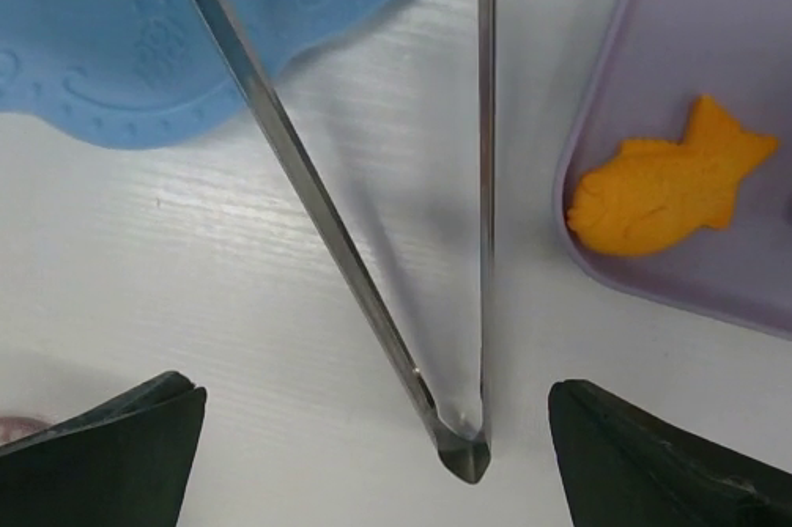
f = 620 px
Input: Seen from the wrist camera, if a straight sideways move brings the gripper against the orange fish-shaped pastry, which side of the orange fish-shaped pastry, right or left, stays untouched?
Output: right
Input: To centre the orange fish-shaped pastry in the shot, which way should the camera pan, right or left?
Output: right
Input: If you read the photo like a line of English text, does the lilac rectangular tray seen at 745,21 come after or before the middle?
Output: after
